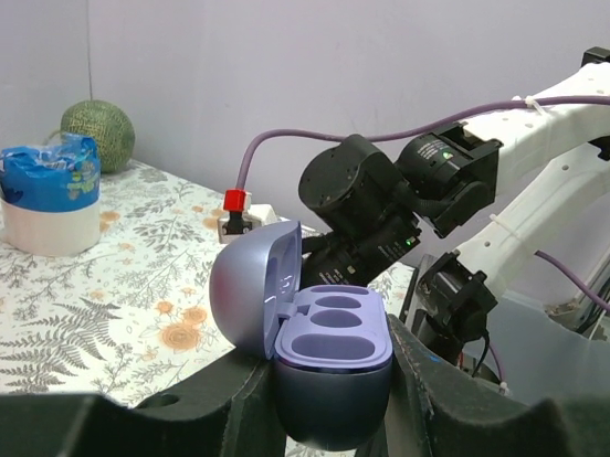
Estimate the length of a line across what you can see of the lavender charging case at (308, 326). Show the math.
True size ≈ 5.2 cm
Edge pixels: (247, 233), (376, 429)
Size in pixels = sqrt((376 - 247)^2 + (429 - 233)^2) = 235 px
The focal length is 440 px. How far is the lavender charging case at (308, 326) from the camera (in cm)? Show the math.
Distance = focal length * true size / size in pixels = 440 * 5.2 / 235 = 9.7 cm
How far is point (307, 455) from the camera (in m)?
0.42
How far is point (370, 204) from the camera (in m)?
0.34
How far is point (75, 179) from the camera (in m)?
0.53
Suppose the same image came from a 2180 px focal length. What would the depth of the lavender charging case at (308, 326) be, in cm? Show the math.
Distance = focal length * true size / size in pixels = 2180 * 5.2 / 235 = 48.2 cm
